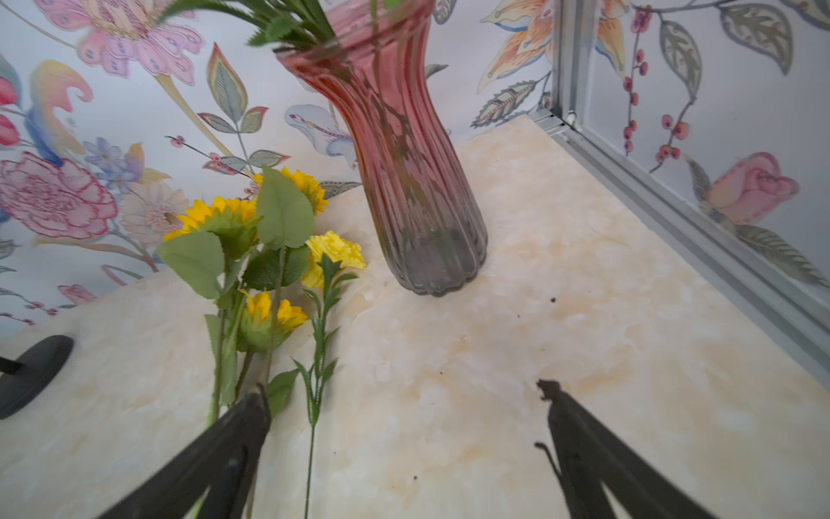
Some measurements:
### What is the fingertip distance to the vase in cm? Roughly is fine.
My estimate: 15 centimetres.

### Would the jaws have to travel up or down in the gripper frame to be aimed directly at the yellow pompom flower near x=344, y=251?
You'd move down.

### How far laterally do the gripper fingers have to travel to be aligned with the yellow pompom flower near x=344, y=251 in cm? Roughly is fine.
Roughly 7 centimetres to the left.

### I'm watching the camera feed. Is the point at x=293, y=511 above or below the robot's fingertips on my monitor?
In the photo, the point at x=293, y=511 is below the robot's fingertips.

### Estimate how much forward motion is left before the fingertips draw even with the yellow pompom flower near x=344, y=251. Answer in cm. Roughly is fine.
Still 22 centimetres.

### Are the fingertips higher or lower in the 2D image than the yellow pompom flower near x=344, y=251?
The fingertips are lower in the 2D image.

